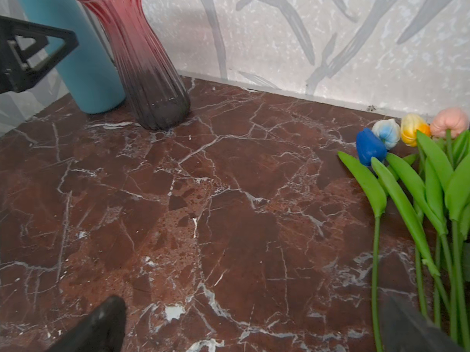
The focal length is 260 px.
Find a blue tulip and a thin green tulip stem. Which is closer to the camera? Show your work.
Blue tulip: at (372, 148), depth ≈ 31.8 cm
Thin green tulip stem: at (374, 279), depth ≈ 25.2 cm
Compare the depths: 25.2 < 31.8
Closer to the camera: thin green tulip stem
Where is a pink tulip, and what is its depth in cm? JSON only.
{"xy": [451, 117], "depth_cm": 30.4}
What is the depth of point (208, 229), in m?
0.324
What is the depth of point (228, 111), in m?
0.482
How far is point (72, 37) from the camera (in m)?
0.305
